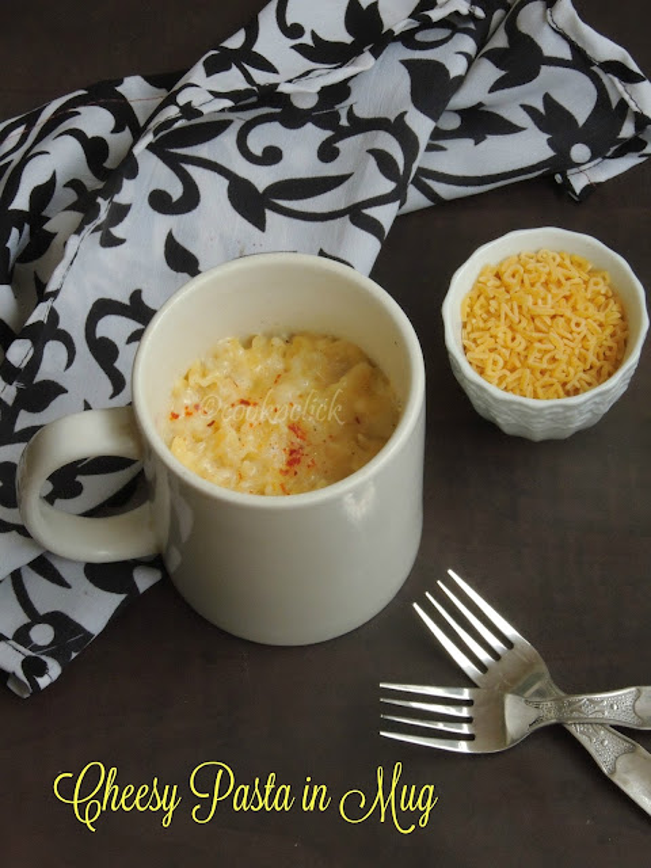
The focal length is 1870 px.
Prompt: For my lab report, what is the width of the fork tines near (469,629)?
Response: 2.0 cm.

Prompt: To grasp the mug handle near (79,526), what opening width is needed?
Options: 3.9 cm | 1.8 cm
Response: 3.9 cm

